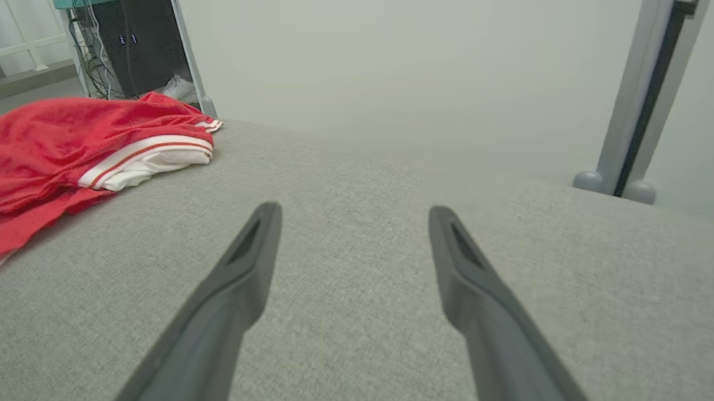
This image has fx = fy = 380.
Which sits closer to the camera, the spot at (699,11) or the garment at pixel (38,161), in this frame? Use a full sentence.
Between the spot at (699,11) and the garment at pixel (38,161), the one closer to the camera is the garment at pixel (38,161).

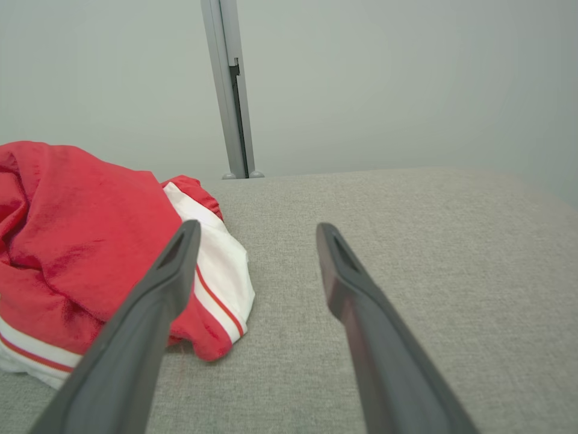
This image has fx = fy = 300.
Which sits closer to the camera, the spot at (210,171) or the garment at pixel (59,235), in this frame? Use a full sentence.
Between the spot at (210,171) and the garment at pixel (59,235), the one closer to the camera is the garment at pixel (59,235).

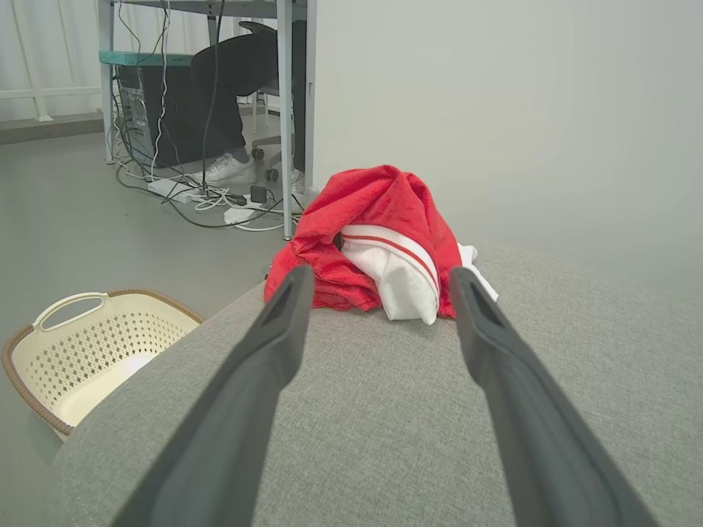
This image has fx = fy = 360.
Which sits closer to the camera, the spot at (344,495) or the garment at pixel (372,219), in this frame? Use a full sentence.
Between the spot at (344,495) and the garment at pixel (372,219), the one closer to the camera is the spot at (344,495).

